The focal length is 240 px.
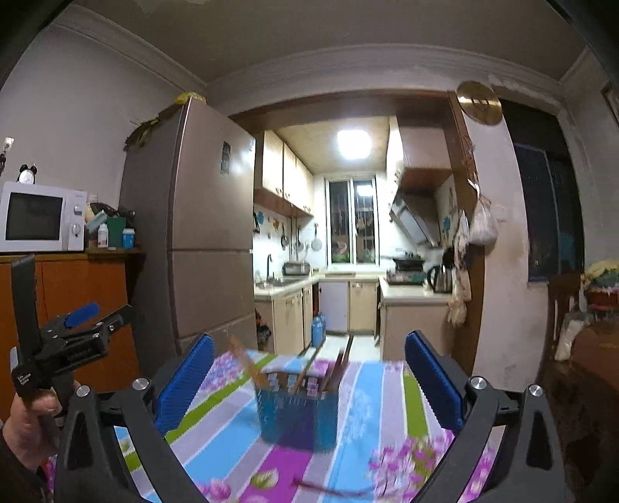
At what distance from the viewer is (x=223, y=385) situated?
1.854 ft

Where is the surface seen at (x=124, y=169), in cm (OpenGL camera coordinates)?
(-108.0, 55.3, -100.8)

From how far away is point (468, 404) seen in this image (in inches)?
2.32

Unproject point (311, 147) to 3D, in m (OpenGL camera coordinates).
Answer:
(0.035, 1.364, -2.568)

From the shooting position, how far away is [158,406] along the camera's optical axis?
0.06m

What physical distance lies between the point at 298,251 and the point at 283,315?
1.80m

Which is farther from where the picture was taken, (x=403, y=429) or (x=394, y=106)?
(x=394, y=106)

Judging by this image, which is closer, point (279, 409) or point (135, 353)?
point (279, 409)

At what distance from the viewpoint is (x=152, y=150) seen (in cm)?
88.0

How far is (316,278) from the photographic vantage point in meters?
3.05

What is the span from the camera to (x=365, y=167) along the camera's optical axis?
3208 millimetres

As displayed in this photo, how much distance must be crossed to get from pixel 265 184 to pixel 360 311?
192.3 cm

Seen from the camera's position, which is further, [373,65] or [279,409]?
[373,65]

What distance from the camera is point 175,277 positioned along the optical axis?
803mm

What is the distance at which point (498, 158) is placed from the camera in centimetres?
99.7

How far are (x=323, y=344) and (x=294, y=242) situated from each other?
163.9cm

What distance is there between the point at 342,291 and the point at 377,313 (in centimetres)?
53.1
